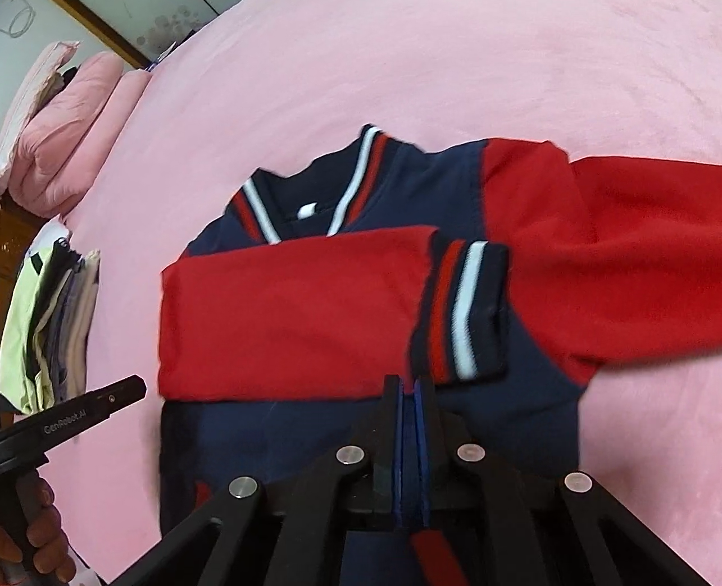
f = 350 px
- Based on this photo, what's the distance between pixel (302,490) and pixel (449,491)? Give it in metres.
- I'd say 0.03 metres.
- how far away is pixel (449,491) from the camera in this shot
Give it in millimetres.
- Around 69 millimetres.
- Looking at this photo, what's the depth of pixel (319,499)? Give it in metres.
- About 0.06 metres.
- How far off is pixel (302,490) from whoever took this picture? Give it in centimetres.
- Estimated at 7 centimetres.
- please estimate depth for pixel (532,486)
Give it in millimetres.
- That's 67 millimetres.
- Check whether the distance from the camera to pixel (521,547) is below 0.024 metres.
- No
